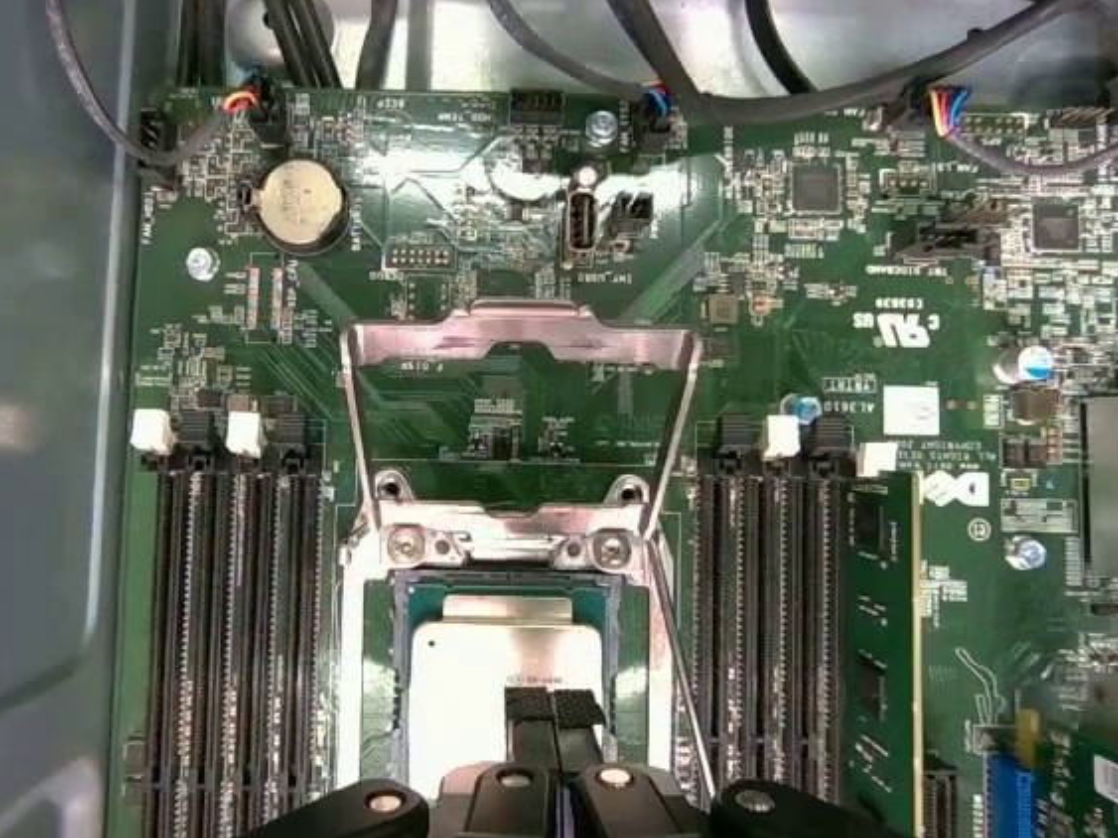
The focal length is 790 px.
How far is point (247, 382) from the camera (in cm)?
18.5
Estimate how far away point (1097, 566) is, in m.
0.18
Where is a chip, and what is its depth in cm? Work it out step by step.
Location: (815, 181)
Opposite edges: (791, 189), (840, 189)
Size in the image = 840 - 791 = 49 px
True size ≈ 1.2 cm
Distance = focal length · true size / size in the image = 790 · 1.2 / 49 = 19.3 cm
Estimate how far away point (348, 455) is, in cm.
18.4
